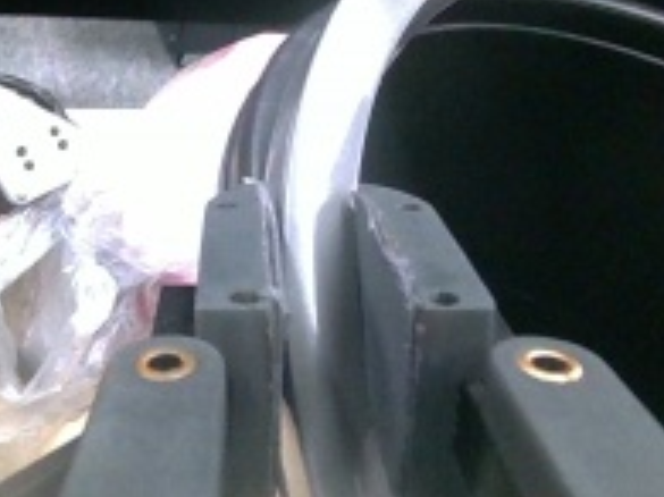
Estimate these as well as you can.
<question>The point at <607, 165> — depth? I need it in inches. Answer in a sentence.</question>
<answer>Along the camera's viewing axis, the point at <607, 165> is 9.3 in out.</answer>
<question>how far away is the point at <502, 423> from the camera in this shot
I need it in inches. Answer in a sentence.</question>
<answer>The point at <502, 423> lies at roughly 2.7 in from the camera.</answer>
<question>distance from the point at <485, 417> to the point at <117, 76>? I need it in inches. Answer in a sentence.</question>
<answer>The estimated distance from the point at <117, 76> to the point at <485, 417> is 57.7 in.</answer>
<question>camera to the point at <485, 417> distance pls
I need it in inches. Answer in a sentence.</question>
<answer>The point at <485, 417> sits 2.8 in from the camera.</answer>
<question>Quick check: how far is the point at <80, 403> from the point at <607, 165>? I need it in inches. Answer in a sentence.</question>
<answer>The vector from the point at <80, 403> to the point at <607, 165> has a length of 10.6 in.</answer>
<question>Which one is more in the foreground, the point at <519, 372> or the point at <287, 185>? Answer in a sentence.</question>
<answer>The point at <519, 372> and the point at <287, 185> differ in depth, and the closer of them is the point at <519, 372>.</answer>
